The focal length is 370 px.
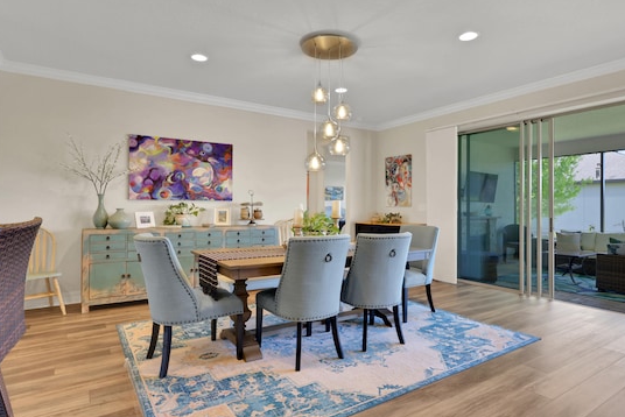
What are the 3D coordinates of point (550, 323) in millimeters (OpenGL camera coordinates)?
(2370, -1139, -3596)

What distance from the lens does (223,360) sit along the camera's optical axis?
109 inches

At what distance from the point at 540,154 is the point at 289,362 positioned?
3978 mm

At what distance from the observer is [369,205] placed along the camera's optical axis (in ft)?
22.8

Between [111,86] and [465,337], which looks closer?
[465,337]

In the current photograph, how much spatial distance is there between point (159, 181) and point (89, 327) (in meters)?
1.99

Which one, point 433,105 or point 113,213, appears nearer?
point 113,213

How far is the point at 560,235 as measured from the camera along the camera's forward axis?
6.40m

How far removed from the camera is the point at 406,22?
9.80 ft

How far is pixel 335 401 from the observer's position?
2179mm

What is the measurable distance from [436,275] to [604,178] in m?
3.79

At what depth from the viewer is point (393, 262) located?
2909mm

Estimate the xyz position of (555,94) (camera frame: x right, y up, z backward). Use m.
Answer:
(2.88, 1.34, -4.26)

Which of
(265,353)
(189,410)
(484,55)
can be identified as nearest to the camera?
(189,410)

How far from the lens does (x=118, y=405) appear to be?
2171 mm

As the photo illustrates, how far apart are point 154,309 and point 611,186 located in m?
7.58

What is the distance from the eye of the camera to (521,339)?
3.13 metres

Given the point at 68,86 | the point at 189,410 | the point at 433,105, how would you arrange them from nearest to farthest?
the point at 189,410
the point at 68,86
the point at 433,105

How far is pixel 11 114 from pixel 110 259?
74.2 inches

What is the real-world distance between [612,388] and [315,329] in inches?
87.3

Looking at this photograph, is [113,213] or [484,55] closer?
[484,55]

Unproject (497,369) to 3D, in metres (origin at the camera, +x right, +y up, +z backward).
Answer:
(1.31, -1.15, -2.58)

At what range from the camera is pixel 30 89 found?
13.6ft
